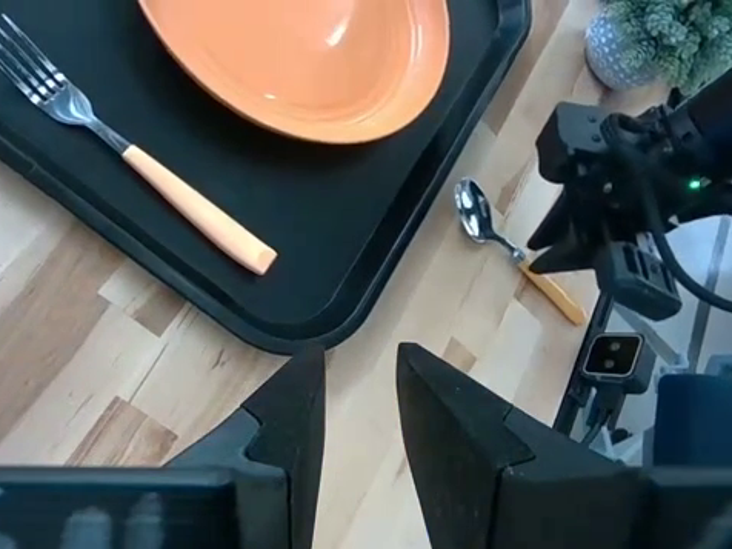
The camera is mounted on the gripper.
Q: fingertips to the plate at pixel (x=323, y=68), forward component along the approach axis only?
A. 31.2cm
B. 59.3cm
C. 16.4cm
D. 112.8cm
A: A
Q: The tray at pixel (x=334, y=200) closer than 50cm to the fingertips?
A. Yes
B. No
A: A
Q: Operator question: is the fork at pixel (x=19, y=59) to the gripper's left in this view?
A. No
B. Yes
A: B
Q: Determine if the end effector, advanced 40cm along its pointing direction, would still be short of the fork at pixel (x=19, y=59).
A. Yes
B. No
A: B
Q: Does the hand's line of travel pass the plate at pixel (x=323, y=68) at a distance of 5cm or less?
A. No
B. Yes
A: A
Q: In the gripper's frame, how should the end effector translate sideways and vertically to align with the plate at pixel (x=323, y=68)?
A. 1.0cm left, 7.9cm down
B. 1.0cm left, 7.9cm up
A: B
